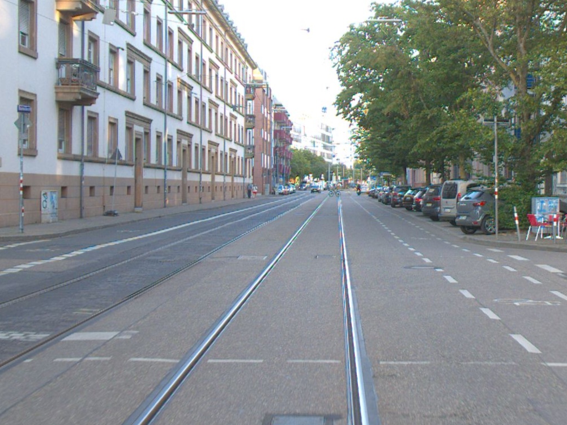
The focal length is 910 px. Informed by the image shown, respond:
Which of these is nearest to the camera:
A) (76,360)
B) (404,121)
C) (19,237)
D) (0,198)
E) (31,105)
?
(76,360)

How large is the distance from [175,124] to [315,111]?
13820 millimetres

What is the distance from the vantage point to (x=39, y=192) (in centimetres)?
3264

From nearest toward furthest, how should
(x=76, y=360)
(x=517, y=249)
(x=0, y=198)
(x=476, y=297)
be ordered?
(x=76, y=360) < (x=476, y=297) < (x=517, y=249) < (x=0, y=198)

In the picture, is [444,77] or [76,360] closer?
[76,360]

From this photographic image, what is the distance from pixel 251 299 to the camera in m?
12.4

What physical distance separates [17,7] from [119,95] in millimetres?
13816

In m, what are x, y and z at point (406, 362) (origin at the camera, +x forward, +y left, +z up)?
(7.85, -1.06, -1.23)

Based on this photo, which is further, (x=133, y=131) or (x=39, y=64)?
(x=133, y=131)

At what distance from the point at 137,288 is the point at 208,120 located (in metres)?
60.6

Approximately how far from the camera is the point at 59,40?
34.7m

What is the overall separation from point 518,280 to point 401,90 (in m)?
29.7

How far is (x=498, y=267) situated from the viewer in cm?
1663

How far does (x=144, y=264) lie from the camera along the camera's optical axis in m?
18.2

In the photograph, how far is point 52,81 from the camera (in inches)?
1340

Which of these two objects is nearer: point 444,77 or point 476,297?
point 476,297

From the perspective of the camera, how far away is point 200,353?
8.57m

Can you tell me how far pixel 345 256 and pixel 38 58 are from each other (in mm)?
16599

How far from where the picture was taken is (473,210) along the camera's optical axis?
2951 centimetres

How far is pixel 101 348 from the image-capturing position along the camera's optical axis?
871cm

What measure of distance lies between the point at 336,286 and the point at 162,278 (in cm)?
333

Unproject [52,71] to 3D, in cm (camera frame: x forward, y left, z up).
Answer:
(3404, 837, 491)

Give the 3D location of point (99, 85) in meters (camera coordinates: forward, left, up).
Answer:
(40.31, 7.93, 5.28)
